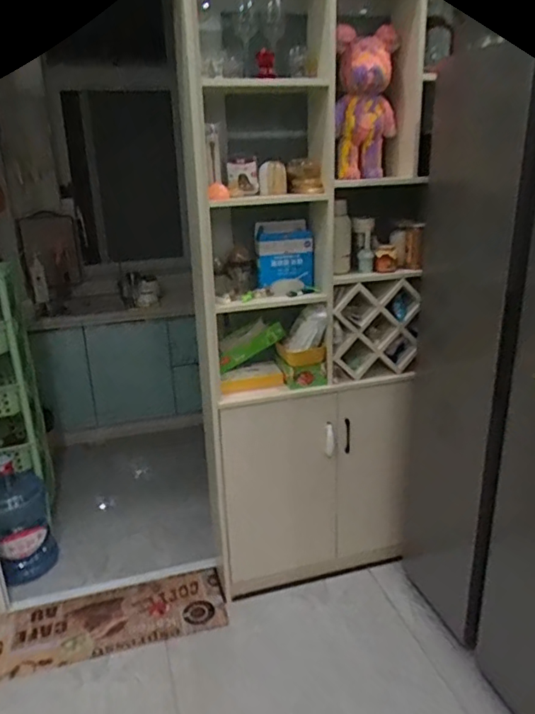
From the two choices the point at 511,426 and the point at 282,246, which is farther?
the point at 282,246

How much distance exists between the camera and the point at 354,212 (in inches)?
71.31

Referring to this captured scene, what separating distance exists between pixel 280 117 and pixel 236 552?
1479mm

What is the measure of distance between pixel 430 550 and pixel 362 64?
67.87 inches

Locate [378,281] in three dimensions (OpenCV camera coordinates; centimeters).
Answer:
(36.0, -24.5, 180.8)

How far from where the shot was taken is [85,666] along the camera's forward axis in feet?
5.918

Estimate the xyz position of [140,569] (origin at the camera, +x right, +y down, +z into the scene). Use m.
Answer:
(-0.516, 0.864, 2.263)

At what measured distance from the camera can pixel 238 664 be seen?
5.887 ft

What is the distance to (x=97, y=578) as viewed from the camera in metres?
2.229

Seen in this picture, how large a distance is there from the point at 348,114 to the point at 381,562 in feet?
5.379

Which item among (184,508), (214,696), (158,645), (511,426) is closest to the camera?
(511,426)

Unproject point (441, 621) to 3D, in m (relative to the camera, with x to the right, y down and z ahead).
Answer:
(0.609, 0.926, 1.951)

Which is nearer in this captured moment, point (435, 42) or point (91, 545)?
point (435, 42)

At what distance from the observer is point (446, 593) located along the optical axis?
2.022 metres

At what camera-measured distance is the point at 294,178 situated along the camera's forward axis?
160.6 cm

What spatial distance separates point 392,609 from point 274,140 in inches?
64.50

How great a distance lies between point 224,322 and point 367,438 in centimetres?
68.0

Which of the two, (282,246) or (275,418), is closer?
(282,246)

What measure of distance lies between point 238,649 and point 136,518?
0.858m

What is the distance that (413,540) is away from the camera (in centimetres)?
218.3

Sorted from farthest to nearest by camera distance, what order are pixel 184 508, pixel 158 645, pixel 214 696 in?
pixel 184 508 → pixel 158 645 → pixel 214 696

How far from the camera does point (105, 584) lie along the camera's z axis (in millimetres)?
2198

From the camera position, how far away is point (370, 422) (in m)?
2.004
